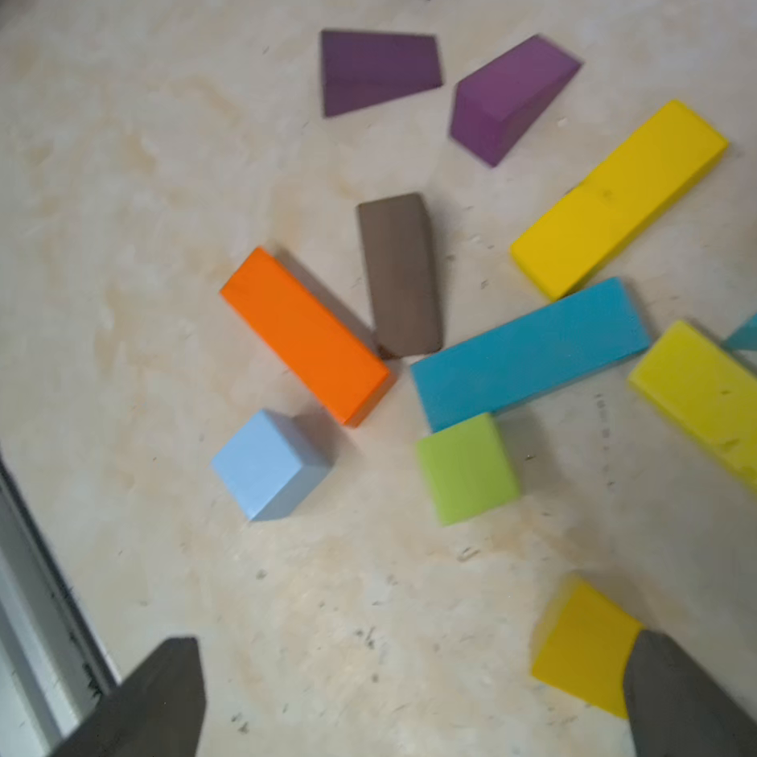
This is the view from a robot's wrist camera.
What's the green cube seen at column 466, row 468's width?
0.030 m
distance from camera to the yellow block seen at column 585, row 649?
0.164 m
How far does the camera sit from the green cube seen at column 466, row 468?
0.190 m
